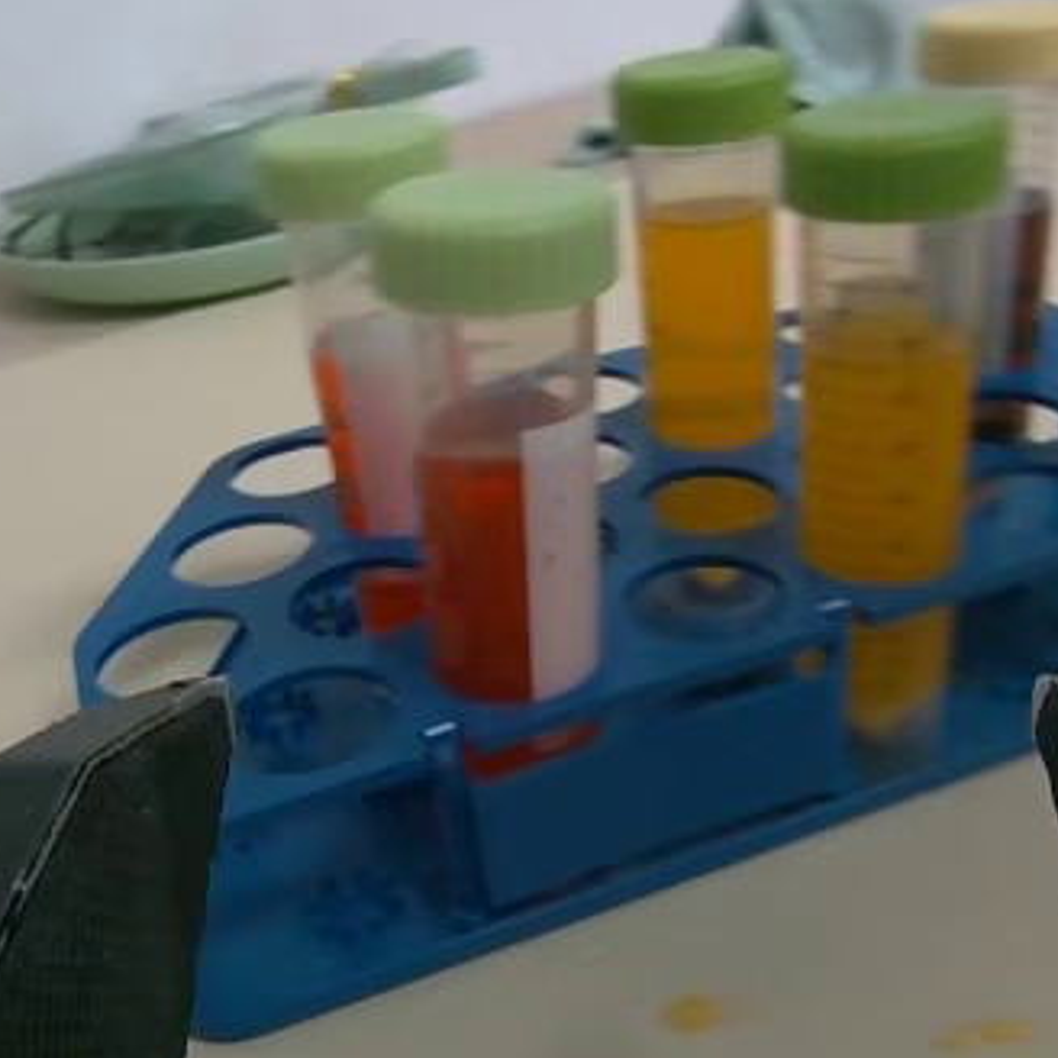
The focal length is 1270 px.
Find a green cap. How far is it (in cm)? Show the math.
Pixel: (469, 243)
Opposite edges: (372, 243), (614, 243)
Size in pixels = 614 − 372 = 242 px
Real size ≈ 3.2 cm
Distance = focal length × real size ÷ size in pixels = 1270 × 3.2 ÷ 242 = 16.8 cm
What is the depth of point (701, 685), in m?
0.213
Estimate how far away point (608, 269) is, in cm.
16.8
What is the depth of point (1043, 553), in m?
0.221
